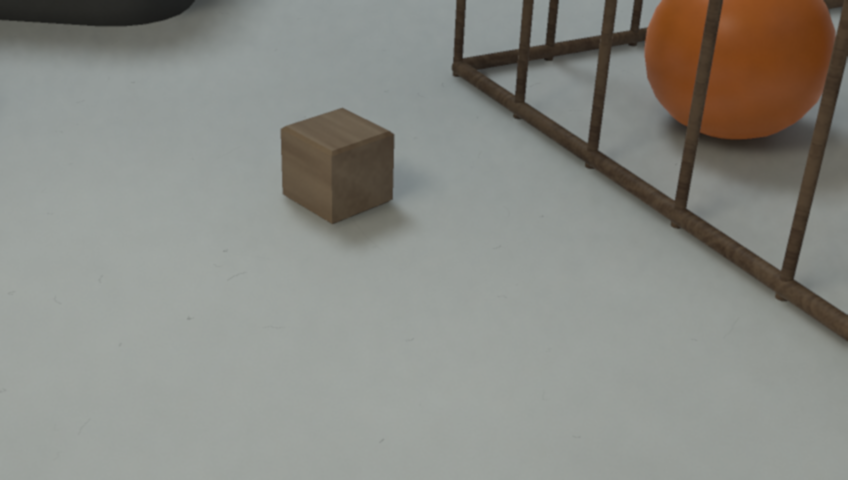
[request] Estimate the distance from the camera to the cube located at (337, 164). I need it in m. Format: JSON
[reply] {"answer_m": 0.347}
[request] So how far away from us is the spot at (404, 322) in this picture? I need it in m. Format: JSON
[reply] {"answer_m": 0.311}
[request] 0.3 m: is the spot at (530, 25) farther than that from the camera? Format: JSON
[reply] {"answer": true}
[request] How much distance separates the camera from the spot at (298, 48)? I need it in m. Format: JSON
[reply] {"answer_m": 0.494}
